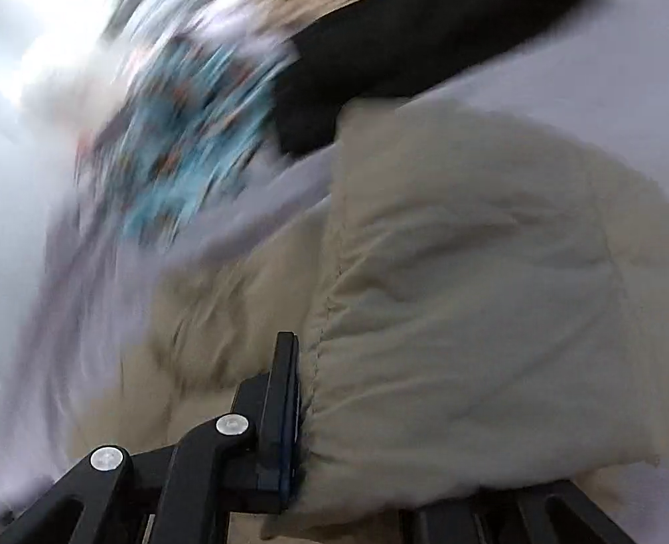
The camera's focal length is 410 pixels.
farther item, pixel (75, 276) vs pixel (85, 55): pixel (85, 55)
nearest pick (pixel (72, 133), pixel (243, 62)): pixel (243, 62)
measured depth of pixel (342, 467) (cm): 7.6
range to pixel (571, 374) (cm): 7.5
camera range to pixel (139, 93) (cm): 64.3
